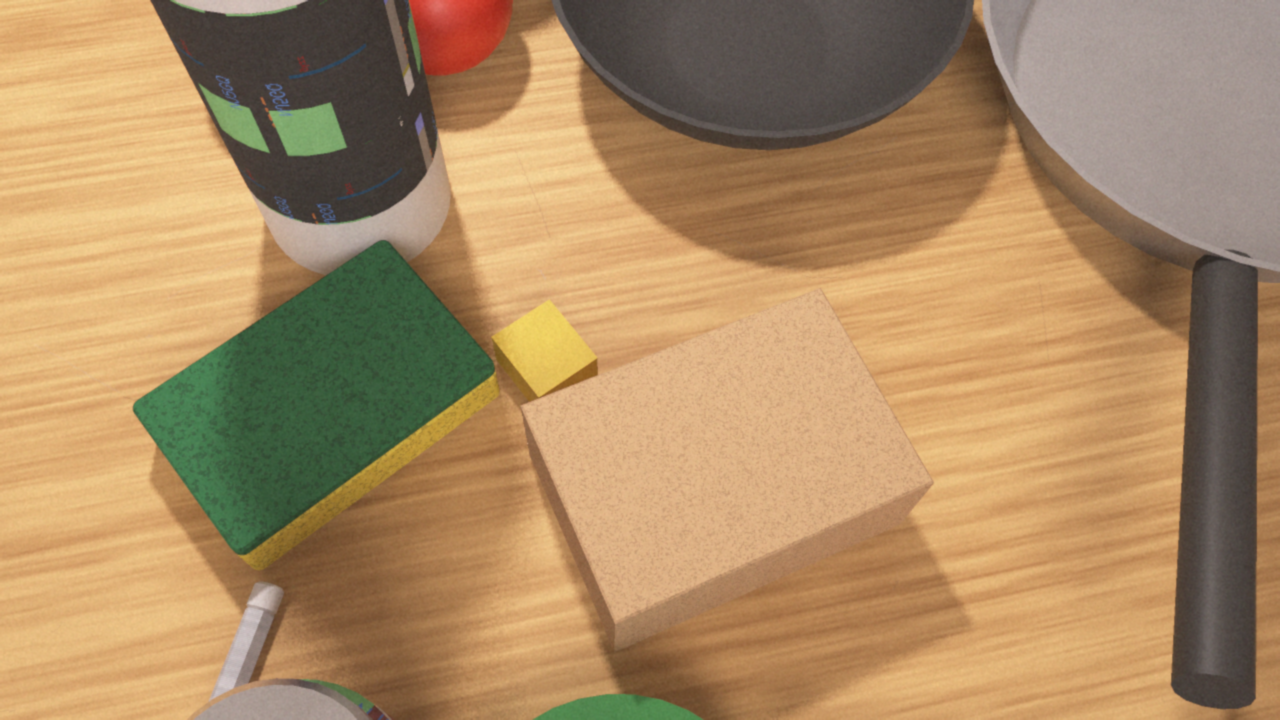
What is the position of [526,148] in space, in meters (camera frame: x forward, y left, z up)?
(0.473, 0.049, 0.090)

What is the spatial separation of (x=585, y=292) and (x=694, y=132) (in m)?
0.076

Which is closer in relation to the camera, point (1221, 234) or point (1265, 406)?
point (1265, 406)

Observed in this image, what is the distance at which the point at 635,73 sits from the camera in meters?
0.478

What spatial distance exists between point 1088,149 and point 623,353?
22.2 cm

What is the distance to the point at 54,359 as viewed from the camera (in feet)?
1.397

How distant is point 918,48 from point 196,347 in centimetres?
31.9

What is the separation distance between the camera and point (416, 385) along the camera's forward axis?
1.300 ft

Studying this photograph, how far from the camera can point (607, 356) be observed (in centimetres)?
43.3

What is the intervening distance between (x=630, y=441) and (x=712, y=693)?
0.093 m

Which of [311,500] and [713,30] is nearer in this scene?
[311,500]

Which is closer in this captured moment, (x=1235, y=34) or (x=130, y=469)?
(x=130, y=469)

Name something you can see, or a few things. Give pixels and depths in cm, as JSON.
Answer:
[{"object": "box", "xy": [721, 465], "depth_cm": 36.3}]

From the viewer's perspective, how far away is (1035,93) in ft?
1.602

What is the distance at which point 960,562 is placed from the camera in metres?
0.402

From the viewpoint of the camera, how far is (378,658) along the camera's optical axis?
0.382 metres

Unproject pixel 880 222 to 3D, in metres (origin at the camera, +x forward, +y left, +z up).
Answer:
(0.462, -0.101, 0.057)

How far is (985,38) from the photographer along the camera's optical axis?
1.661 ft
